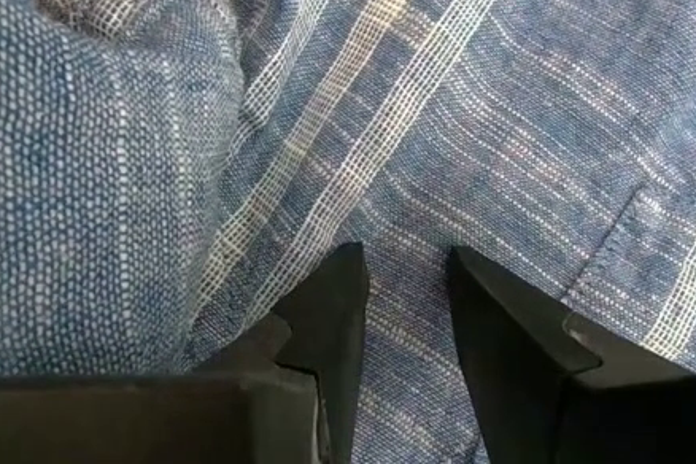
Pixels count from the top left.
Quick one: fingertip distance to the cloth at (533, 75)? 5.1 cm
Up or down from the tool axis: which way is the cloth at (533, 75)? up
